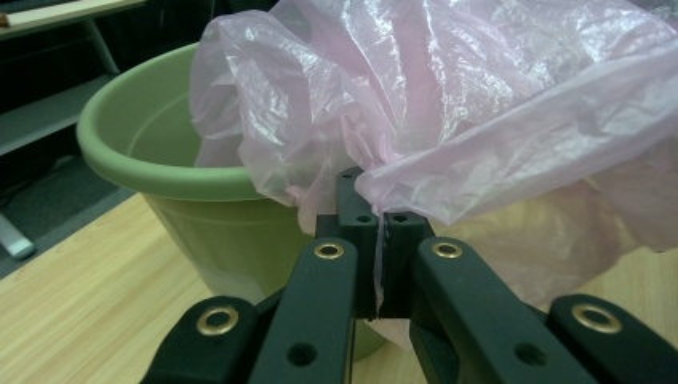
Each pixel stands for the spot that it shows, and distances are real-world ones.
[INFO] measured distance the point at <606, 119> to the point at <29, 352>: 16.5 inches.
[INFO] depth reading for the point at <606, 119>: 3.6 inches.
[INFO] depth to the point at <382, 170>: 3.8 inches.
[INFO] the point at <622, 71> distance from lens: 3.8 inches.
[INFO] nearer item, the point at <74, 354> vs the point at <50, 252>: The point at <74, 354>.
